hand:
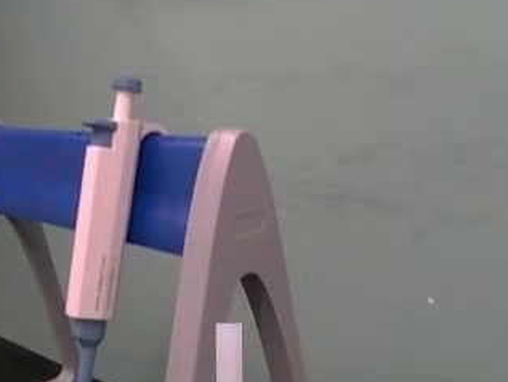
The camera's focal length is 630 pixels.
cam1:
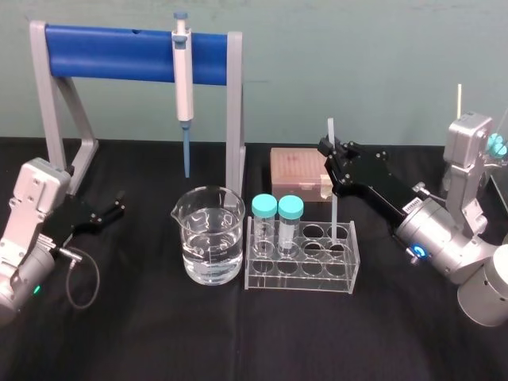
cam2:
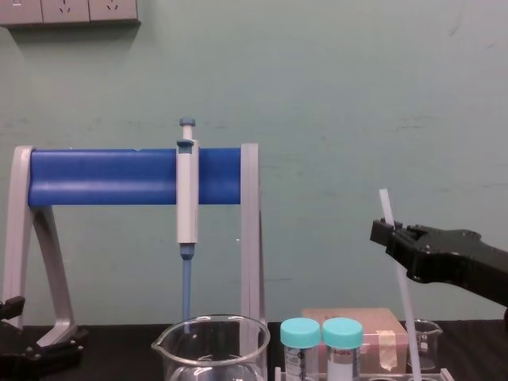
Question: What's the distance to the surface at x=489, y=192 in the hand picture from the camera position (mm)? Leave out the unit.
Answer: 653

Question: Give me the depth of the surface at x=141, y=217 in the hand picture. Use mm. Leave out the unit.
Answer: 380

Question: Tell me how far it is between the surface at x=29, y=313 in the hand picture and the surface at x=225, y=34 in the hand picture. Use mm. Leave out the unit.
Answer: 716

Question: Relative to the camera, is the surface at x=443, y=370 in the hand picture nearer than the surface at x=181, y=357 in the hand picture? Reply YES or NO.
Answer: NO

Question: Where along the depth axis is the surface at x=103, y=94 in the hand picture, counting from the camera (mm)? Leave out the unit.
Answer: 966

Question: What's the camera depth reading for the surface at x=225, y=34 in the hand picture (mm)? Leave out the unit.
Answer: 814

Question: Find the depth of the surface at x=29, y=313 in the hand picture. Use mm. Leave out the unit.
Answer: 1205

